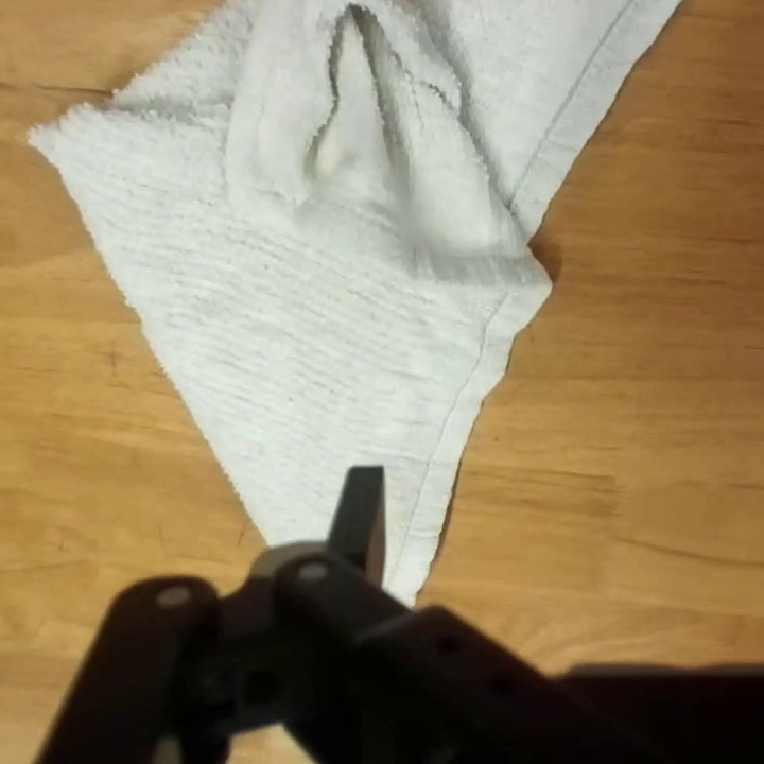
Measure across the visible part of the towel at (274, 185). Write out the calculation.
Actual size ≈ 17.2 cm
Edge pixels: (88, 104), (543, 302)
Size in pixels = √((543 - 88)² + (302 - 104)²) = 496 px
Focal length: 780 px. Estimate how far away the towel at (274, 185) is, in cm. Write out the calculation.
Distance = focal length × actual size / size in pixels = 780 × 17.2 / 496 = 27.0 cm
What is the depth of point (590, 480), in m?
0.35
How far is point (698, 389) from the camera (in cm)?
32.8
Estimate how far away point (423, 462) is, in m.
0.34
